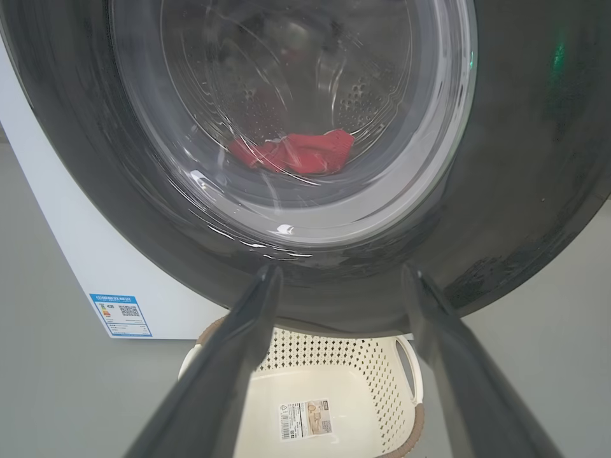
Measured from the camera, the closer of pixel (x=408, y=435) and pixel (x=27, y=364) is pixel (x=408, y=435).
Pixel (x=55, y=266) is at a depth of 75.0 centimeters.
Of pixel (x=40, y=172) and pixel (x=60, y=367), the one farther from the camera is pixel (x=60, y=367).
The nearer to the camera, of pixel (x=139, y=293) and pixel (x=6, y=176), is pixel (x=139, y=293).
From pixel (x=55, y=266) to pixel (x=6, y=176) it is 41.5 centimeters.
